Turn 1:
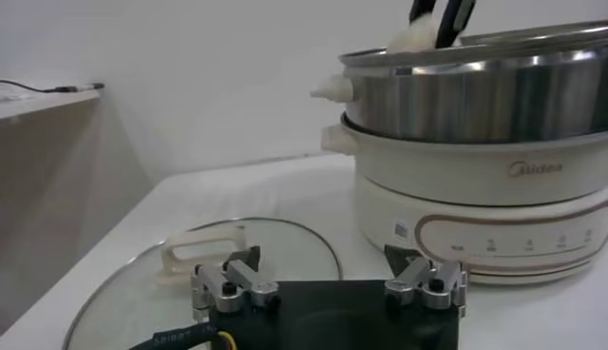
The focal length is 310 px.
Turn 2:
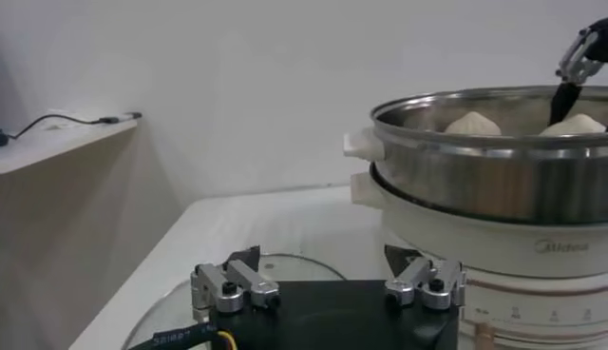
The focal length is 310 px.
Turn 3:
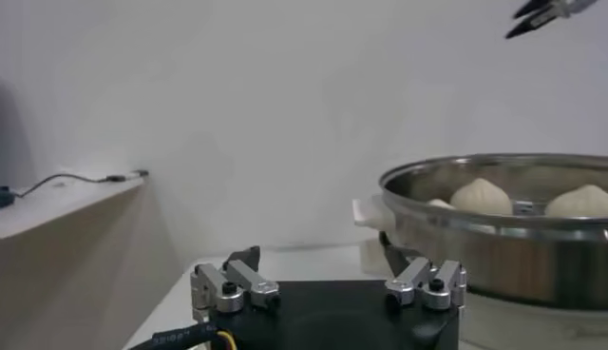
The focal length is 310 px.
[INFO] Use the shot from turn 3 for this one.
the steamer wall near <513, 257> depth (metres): 0.237
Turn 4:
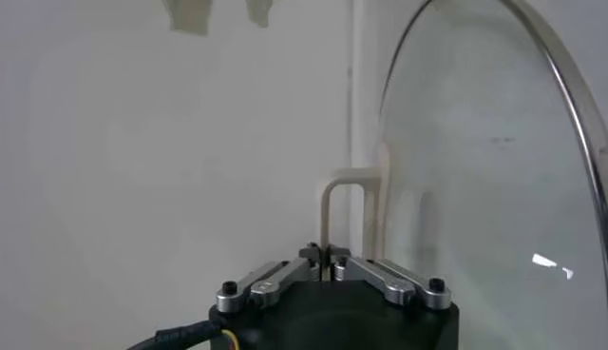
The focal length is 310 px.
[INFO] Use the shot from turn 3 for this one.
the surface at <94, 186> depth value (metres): 0.588
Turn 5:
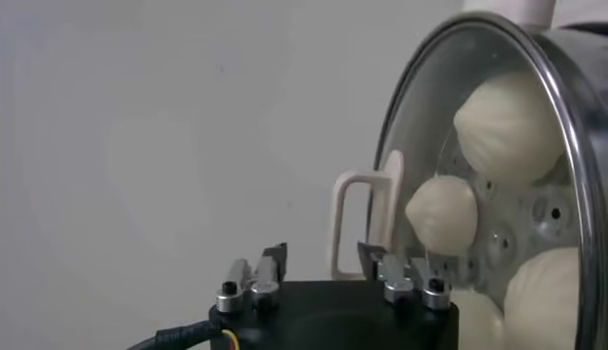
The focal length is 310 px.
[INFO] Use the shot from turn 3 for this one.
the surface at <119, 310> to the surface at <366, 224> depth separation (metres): 0.438
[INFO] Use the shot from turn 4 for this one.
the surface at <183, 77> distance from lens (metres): 0.568
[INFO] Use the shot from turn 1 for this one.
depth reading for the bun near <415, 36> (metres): 0.305
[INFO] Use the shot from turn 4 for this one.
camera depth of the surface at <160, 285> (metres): 0.678
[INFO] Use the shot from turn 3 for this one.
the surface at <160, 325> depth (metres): 0.500
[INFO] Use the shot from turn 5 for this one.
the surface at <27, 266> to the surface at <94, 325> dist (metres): 0.166
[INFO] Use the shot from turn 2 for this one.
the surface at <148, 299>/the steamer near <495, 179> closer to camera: steamer near <495, 179>
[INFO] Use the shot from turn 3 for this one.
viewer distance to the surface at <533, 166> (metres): 0.442
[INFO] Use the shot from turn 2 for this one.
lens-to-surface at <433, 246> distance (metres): 0.304
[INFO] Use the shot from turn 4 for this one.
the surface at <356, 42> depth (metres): 0.459
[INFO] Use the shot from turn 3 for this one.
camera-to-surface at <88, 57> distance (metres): 0.657
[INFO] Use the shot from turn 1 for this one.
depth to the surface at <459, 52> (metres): 0.219
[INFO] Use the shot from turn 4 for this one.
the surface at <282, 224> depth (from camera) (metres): 0.649
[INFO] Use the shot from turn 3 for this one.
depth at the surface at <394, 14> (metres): 0.627
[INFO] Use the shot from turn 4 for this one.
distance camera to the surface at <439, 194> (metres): 0.204
